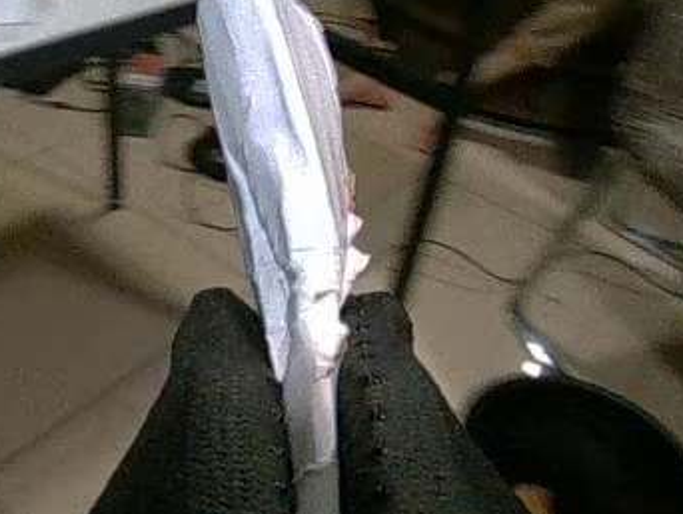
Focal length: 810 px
Q1. What's the range from the camera to the long white wrapper located at <278, 133>, in centimetres?
A1. ~9.0 centimeters.

Q2. what's the real distance the long white wrapper located at <278, 133> to the spot at pixel <216, 469>
Measure in centimetres.
A2. ~4.0 centimeters.

Q3. I want to know how far the spot at pixel <216, 469> is from the camera. Measure in centimetres.
A3. ~6.3 centimeters.

Q4. What distance is the spot at pixel <324, 319> from the camera at, in centimetres?
A4. ~8.1 centimeters.

